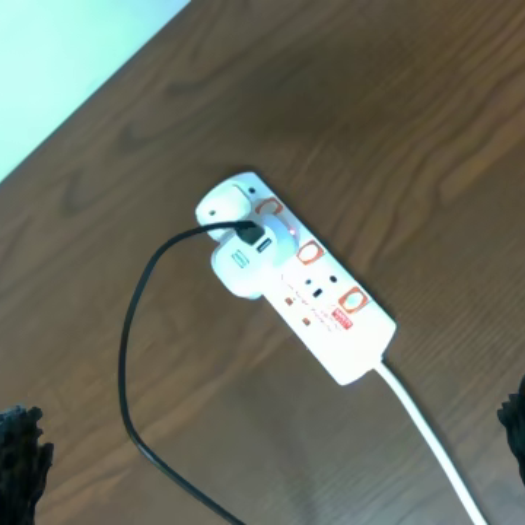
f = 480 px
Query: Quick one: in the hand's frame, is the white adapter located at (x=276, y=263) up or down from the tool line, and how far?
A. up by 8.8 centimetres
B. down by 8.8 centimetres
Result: B. down by 8.8 centimetres
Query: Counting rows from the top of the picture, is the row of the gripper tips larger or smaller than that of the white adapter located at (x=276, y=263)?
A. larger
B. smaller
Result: A. larger
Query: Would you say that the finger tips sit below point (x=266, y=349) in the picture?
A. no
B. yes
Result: B. yes
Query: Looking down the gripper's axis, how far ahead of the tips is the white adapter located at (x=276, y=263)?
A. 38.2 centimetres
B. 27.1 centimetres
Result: B. 27.1 centimetres
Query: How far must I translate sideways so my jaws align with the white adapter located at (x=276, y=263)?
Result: Right by 1.4 centimetres.
